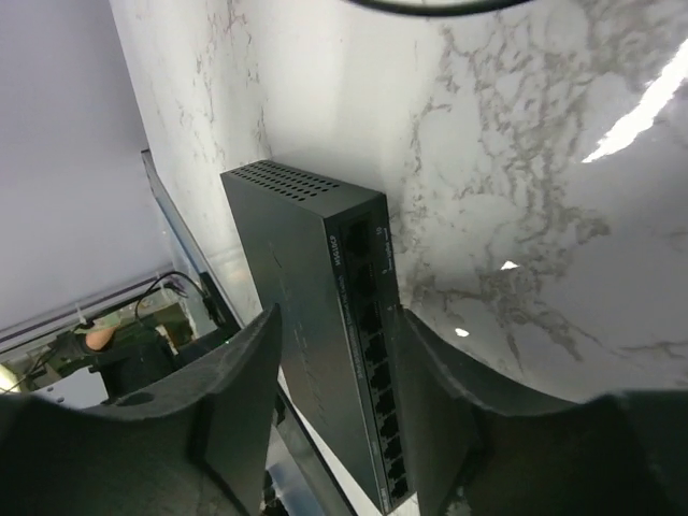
[INFO] the switch at pixel [296, 269] z-depth (inches): 7
[INFO] sensor-to-surface at [375, 413] distance (inches): 7
[INFO] the surface at [407, 275] camera range (inches): 6
[INFO] 3D distance between the switch at pixel [296, 269] and the surface at [559, 234] (inches): 4
[INFO] measured distance the surface at [511, 167] to the surface at [375, 413] (inches): 5
[INFO] Euclidean distance the surface at [334, 415] to the surface at [407, 275] (inches): 4
[INFO] more remote of the surface at [559, 234] and the surface at [334, 415]: surface at [334, 415]
